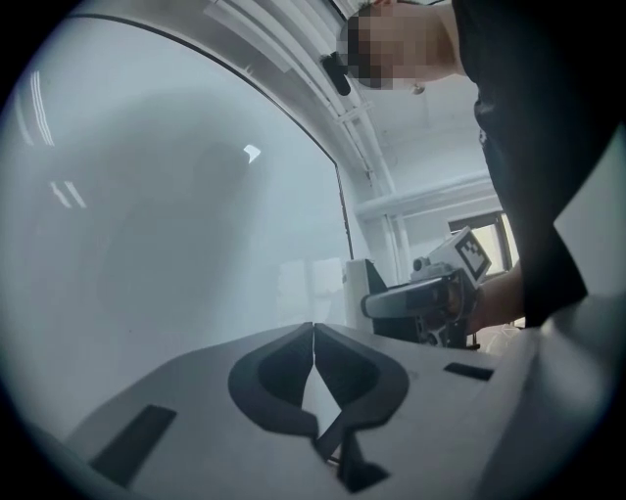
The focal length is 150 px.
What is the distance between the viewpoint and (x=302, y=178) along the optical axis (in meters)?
0.36

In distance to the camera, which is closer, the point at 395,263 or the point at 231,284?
the point at 231,284

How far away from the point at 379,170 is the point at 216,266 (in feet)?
7.88

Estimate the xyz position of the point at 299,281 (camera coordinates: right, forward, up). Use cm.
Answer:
(-2.7, 28.0, -6.1)

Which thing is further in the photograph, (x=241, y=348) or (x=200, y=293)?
(x=200, y=293)

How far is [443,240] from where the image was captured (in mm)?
1600

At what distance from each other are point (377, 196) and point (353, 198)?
384mm

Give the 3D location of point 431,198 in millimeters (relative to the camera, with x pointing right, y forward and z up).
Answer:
(1383, 1396, 609)

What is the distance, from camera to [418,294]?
13.3cm

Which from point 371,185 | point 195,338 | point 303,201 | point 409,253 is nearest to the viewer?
point 195,338

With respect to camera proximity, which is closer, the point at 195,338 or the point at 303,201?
the point at 195,338

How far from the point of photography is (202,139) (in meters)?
0.15

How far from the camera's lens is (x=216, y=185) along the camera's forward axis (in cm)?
17.5

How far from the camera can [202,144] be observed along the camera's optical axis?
156mm

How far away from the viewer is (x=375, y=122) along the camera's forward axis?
5.591 feet

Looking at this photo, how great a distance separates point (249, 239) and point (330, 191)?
377 millimetres

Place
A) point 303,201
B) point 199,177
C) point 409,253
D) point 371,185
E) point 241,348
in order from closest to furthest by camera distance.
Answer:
1. point 241,348
2. point 199,177
3. point 303,201
4. point 409,253
5. point 371,185

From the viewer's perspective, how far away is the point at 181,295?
122mm

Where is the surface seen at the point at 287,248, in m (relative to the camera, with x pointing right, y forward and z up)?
(-0.047, 0.271, 0.004)

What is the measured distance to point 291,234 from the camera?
28.8cm

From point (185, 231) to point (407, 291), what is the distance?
251 millimetres

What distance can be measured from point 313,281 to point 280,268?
0.09 metres

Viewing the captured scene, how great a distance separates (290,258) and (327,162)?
0.45 m
